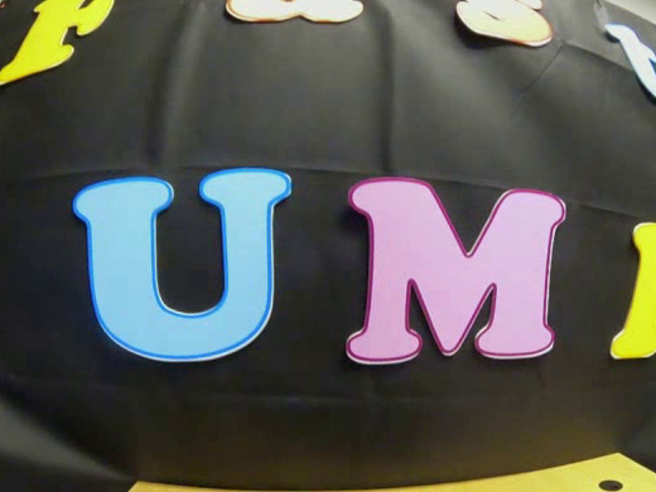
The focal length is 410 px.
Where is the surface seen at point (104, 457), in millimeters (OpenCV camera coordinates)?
(-444, 438, 594)

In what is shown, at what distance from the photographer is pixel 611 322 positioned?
0.598 m

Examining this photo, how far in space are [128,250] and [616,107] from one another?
0.931 m

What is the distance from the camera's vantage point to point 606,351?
599 mm

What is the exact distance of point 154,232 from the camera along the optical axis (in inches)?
22.19

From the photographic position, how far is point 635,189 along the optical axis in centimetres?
60.9

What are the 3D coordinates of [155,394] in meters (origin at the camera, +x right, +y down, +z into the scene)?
(-0.287, 0.264, 0.579)

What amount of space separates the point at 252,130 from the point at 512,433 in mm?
732

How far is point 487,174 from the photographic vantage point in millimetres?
595

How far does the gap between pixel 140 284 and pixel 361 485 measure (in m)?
0.556

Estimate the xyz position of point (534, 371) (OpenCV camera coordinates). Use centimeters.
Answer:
(35.8, 22.8, 59.8)

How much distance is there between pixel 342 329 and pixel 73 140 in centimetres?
56.5

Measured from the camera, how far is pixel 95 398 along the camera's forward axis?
0.571m

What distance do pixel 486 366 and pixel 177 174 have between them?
1.942 ft

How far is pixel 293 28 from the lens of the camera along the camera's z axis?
606 mm

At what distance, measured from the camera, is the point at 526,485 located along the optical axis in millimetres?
586

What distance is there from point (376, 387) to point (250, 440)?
24.5 cm

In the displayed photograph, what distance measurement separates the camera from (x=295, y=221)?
0.581 m
